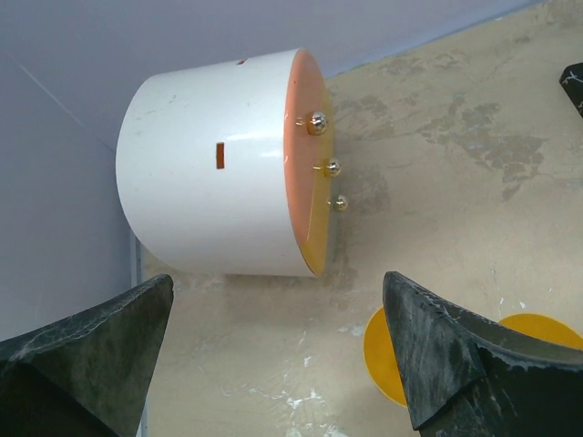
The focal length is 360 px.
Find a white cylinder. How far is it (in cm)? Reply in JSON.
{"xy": [223, 184], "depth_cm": 29.7}
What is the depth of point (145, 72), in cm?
58.2
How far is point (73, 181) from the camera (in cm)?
54.5
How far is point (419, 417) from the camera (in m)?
0.108
